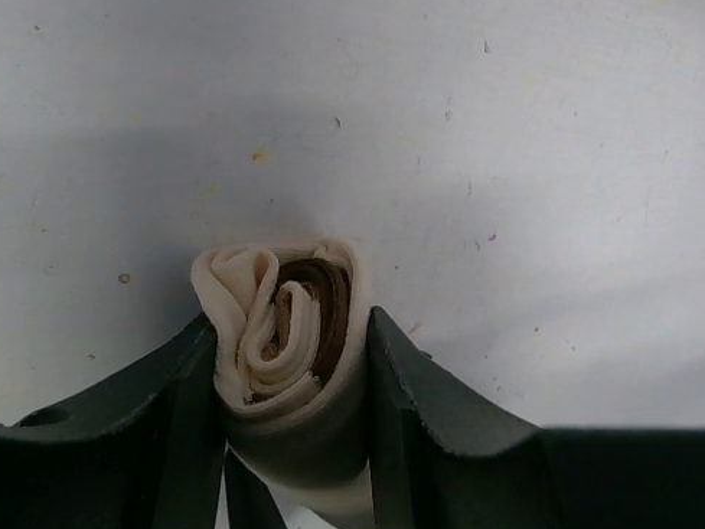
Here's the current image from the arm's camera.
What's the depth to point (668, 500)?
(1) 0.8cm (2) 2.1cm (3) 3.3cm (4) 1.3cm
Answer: 3
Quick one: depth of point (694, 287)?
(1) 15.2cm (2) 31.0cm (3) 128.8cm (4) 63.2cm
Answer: 2
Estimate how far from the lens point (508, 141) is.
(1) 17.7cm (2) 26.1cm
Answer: 1
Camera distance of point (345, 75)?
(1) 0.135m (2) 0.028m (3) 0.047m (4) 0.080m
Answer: 1
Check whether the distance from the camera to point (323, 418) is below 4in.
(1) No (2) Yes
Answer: 1
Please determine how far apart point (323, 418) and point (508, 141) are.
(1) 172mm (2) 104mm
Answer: 2
